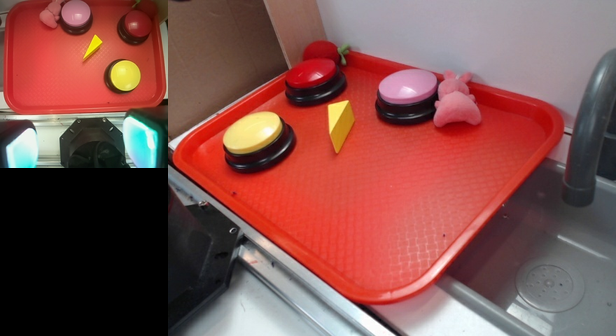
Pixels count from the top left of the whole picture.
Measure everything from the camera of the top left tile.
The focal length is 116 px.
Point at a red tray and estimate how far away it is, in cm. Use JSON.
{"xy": [45, 80], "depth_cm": 29.4}
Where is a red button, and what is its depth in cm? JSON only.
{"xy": [138, 24], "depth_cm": 27.2}
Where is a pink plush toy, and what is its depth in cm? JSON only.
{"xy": [49, 15], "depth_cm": 27.4}
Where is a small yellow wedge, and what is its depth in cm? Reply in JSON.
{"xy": [92, 47], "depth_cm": 26.9}
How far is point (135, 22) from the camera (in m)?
0.271
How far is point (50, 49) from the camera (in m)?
0.299
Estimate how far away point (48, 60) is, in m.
0.297
